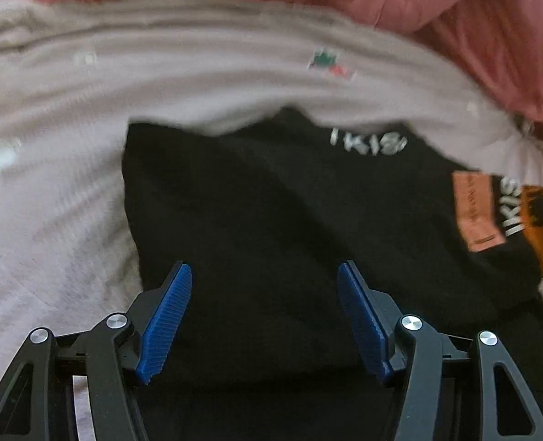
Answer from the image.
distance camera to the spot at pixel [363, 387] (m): 0.127
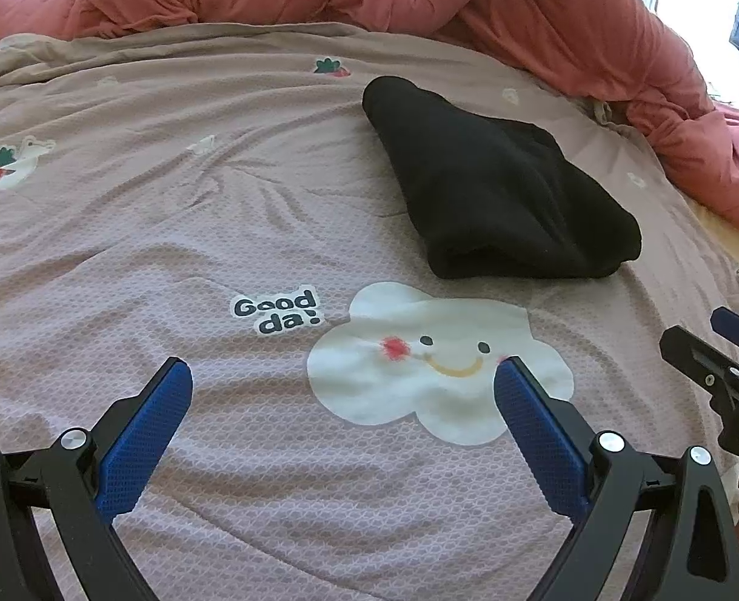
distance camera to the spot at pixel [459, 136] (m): 0.247
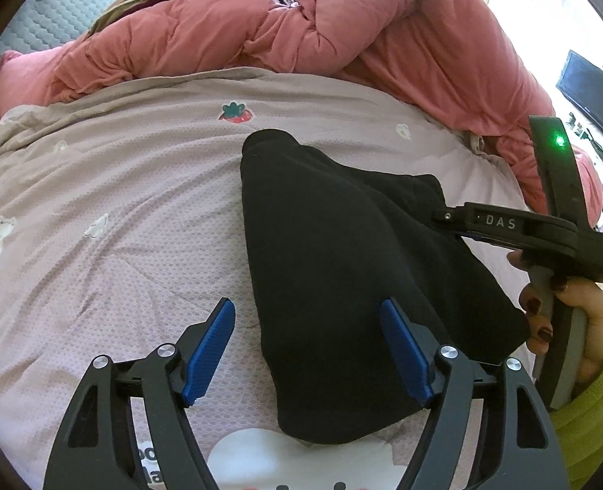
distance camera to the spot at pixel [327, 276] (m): 0.125
